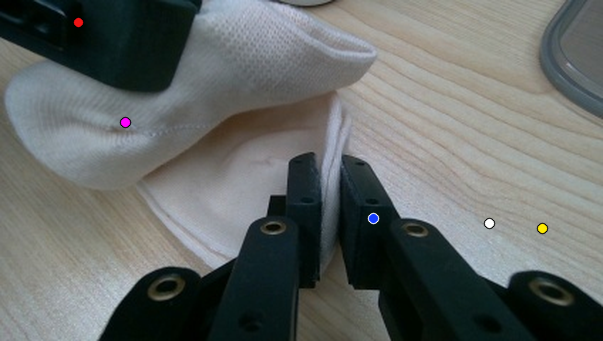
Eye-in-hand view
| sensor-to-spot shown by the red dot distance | 6 centimeters. |
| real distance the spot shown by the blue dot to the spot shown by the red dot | 7 centimeters. |
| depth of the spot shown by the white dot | 11 centimeters. |
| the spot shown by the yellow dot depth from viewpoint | 11 centimeters. |
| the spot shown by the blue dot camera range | 7 centimeters. |
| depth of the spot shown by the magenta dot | 8 centimeters. |
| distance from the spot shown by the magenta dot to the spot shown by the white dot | 12 centimeters. |
